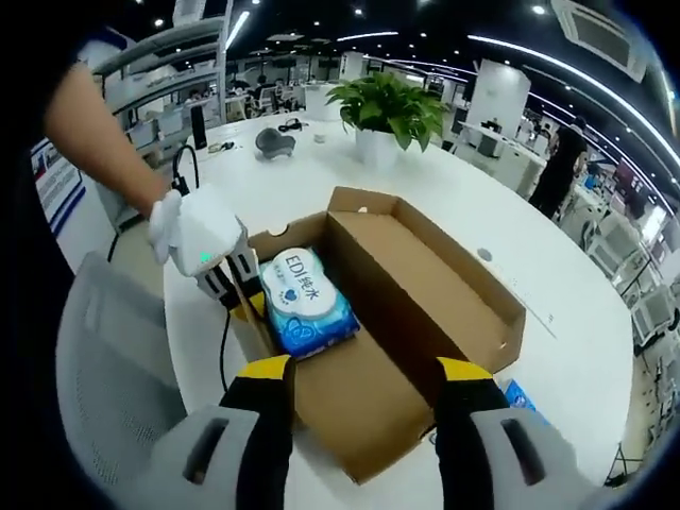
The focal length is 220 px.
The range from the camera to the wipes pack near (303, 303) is 0.238 m.
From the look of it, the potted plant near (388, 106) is 0.512 m from the camera.
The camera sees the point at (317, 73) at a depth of 4.622 m.
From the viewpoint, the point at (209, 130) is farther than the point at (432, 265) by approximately 0.715 m.
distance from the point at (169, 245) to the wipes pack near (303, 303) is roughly 0.151 m
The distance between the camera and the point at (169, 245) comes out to 0.129 m.
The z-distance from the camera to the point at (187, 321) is 0.251 m.
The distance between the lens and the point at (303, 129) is 0.968 m.
